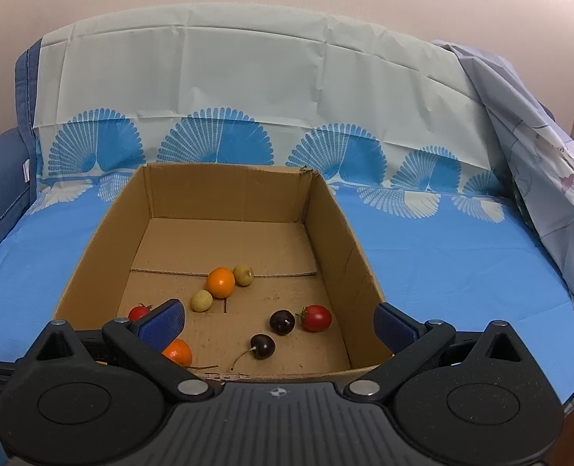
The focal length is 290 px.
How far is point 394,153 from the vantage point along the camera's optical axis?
72.0cm

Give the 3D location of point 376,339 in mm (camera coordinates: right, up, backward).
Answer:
(76, -90, -226)

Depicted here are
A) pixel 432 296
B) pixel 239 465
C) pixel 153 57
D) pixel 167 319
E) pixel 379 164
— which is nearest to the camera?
pixel 239 465

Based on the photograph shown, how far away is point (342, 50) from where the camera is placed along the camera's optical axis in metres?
0.596

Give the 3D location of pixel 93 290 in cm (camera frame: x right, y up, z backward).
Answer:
(-20.1, -6.0, -25.0)

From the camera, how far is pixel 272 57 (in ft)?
1.892

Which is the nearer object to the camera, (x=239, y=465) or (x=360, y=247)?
(x=239, y=465)

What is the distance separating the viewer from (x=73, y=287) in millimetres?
210

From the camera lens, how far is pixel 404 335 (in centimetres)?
9.7

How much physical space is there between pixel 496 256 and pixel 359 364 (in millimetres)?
506

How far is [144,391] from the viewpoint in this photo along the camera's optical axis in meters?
0.050

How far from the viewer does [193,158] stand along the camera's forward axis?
24.72 inches

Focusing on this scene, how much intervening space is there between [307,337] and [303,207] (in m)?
0.239

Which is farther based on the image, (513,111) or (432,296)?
(513,111)

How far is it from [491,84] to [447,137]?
0.243 m

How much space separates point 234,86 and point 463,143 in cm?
67.9

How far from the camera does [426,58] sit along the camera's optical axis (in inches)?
25.00
